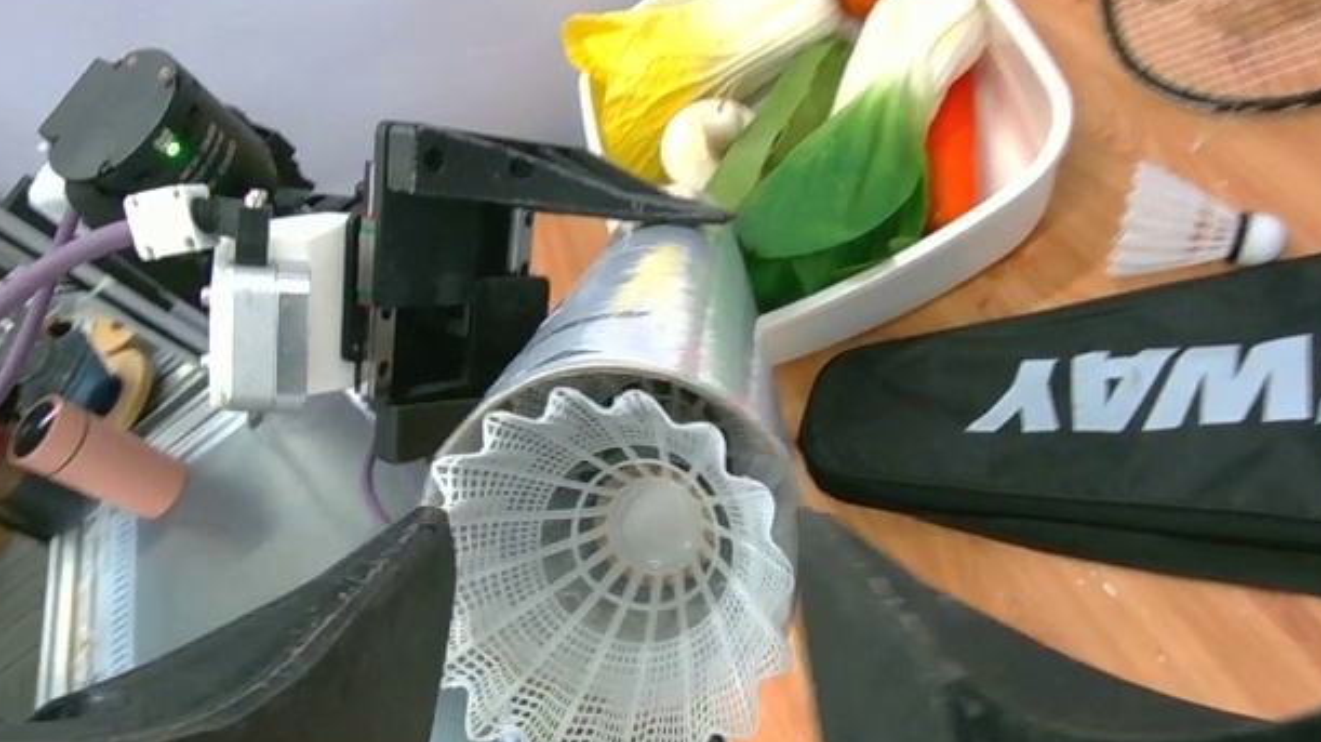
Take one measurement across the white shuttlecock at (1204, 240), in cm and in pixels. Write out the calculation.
True size ≈ 7.8 cm
Edge pixels: (1122, 216), (1269, 260)
Apparent size = √((1269 - 1122)² + (260 - 216)²) = 153 px
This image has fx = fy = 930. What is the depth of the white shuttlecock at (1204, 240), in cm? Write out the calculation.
Depth = focal length · true size / apparent size = 930 · 7.8 / 153 = 47.4 cm
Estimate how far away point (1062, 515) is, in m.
0.464
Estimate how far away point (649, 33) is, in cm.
66.7
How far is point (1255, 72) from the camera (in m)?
0.525
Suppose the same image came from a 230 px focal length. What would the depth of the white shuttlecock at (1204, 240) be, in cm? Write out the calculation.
Depth = focal length · true size / apparent size = 230 · 7.8 / 153 = 11.7 cm
